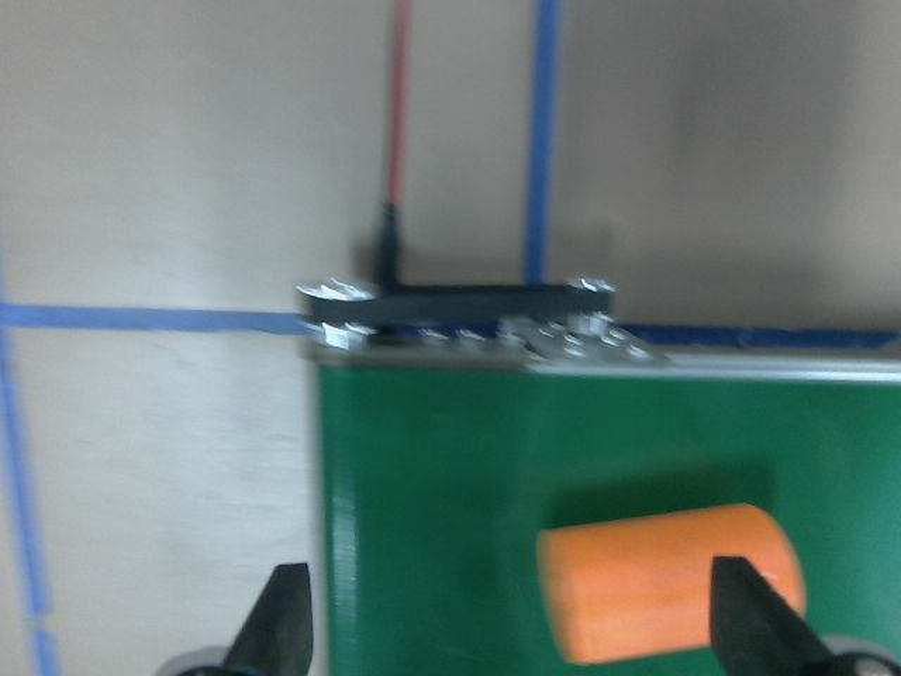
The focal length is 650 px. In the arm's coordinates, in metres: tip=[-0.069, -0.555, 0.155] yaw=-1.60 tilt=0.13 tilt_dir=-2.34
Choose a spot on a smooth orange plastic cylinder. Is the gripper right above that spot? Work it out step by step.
Smooth orange plastic cylinder: pixel (624, 583)
Spot straight below the gripper: (464, 443)
Gap right in the image: about 0.055 m
Gap up in the image: about -0.048 m
Image right, in the arm's axes = (cos(yaw), sin(yaw)) = (cos(-1.60), sin(-1.60)) = (-0.029, -1.000)
Image up, in the arm's axes = (-sin(yaw), cos(yaw)) = (1.000, -0.029)
Move = gap right * image right + gap up * image up = 0.055 * (-0.029, -1.000) + (-0.048) * (1.000, -0.029) = (-0.050, -0.054) m
New position = tip + move = (-0.069, -0.555) + (-0.050, -0.054) = (-0.119, -0.609) m
Length of the move = sqrt((-0.050)^2 + (-0.054)^2) = 0.074 m
Lined up (within 0.02 m)? 0.074 >= 0.02, so no
